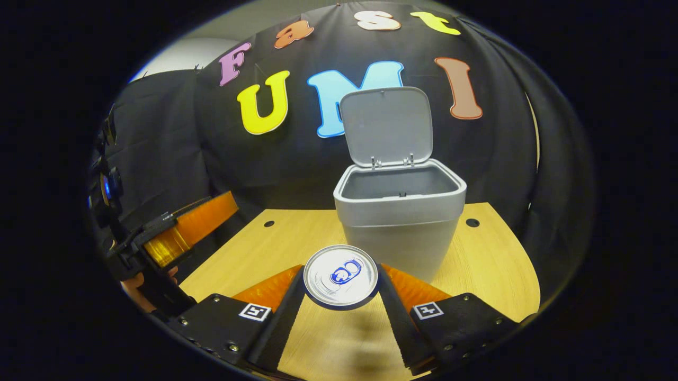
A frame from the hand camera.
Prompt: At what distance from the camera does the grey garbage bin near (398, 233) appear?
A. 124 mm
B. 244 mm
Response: B

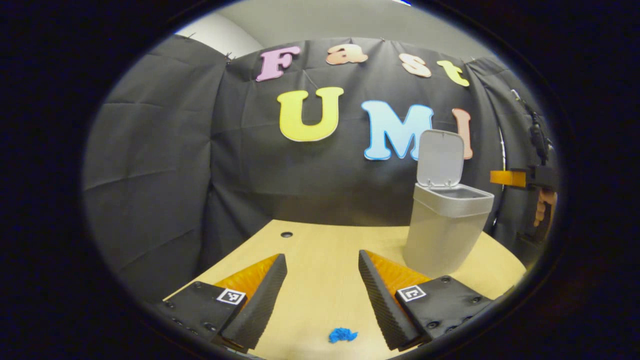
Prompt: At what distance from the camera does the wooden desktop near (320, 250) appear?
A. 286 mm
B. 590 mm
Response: B

